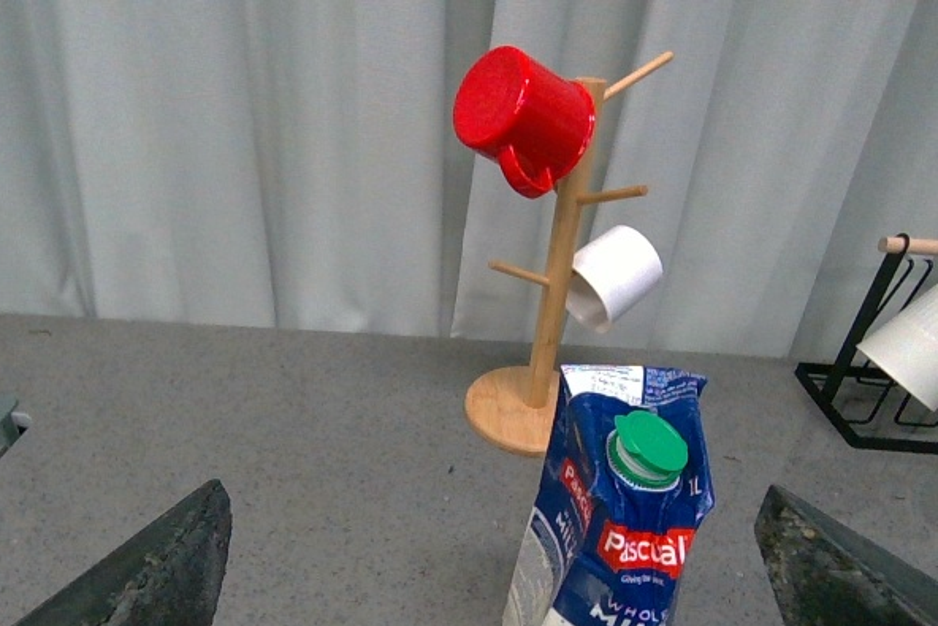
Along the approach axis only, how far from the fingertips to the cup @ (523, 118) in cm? 33.7 cm
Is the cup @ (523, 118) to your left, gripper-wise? No
